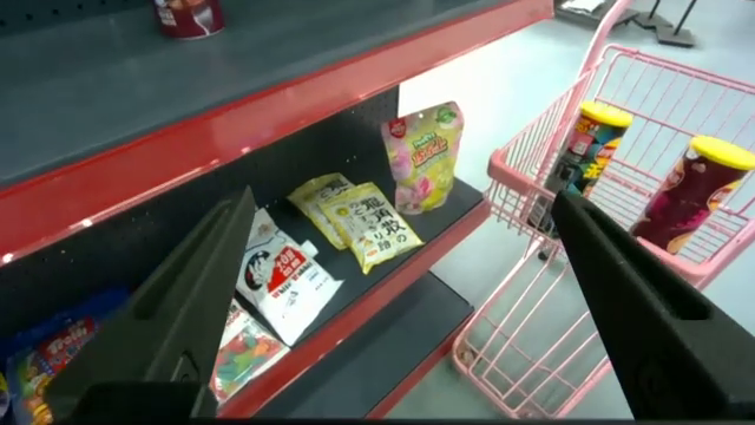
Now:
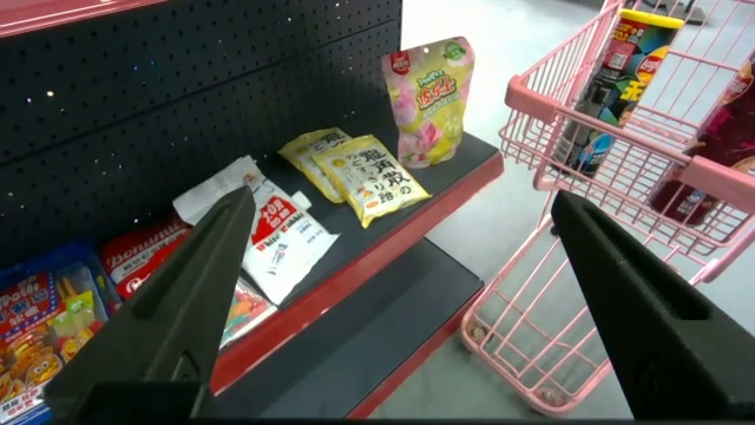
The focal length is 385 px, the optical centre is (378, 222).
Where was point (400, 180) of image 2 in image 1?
[397, 228]
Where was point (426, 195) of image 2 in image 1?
[420, 242]
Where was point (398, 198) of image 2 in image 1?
[394, 246]
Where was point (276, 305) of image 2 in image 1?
[289, 346]
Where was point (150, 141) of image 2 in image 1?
[178, 198]
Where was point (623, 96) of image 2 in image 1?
[585, 175]
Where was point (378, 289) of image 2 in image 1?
[375, 315]
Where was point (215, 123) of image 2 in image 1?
[233, 178]
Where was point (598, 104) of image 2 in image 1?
[565, 180]
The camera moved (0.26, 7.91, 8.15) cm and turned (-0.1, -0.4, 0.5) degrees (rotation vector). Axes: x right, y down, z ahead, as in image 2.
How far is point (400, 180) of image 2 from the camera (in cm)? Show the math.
Same point in image 1: (397, 228)
Lens distortion: small
With the camera's turn undone = (397, 228) rotated by (0.1, 0.4, -0.5) degrees = (400, 227)
Disparity in y = 227 − 180 = 47 px
Pixels from centre = 227 − 222 = 5 px
Depth = (focal length × move down − pixels from centre × move ahead) / disparity = (385 × 7.91 − 5 × 8.15) / 47 = (3045.35 − 40.75) / 47 = 3004.6 / 47 = 63.9 cm
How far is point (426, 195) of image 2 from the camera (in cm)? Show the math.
Same point in image 1: (420, 242)
Lens distortion: small
With the camera's turn undone = (420, 242) rotated by (0.1, 0.4, -0.5) degrees = (423, 241)
Disparity in y = 241 − 195 = 46 px
Pixels from centre = 241 − 222 = 19 px
Depth = (focal length × move down − pixels from centre × move ahead) / disparity = (385 × 7.91 − 19 × 8.15) / 46 = (3045.35 − 154.85) / 46 = 2890.5 / 46 = 62.8 cm
